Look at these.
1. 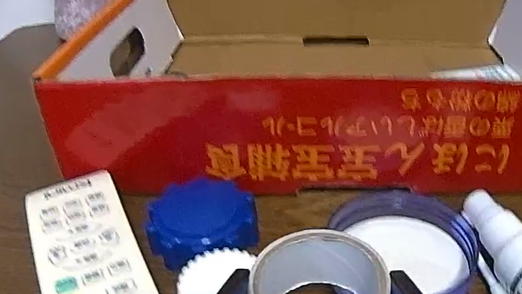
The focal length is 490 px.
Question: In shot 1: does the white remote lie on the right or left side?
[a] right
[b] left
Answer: b

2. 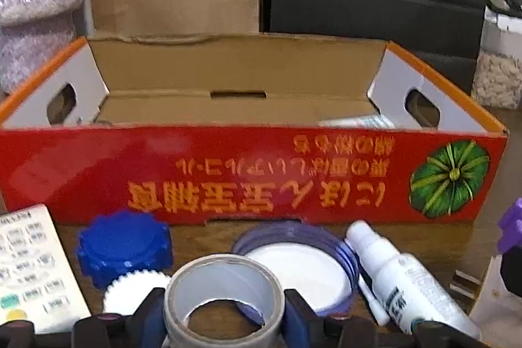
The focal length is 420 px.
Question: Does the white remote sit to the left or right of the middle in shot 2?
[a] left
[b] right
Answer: a

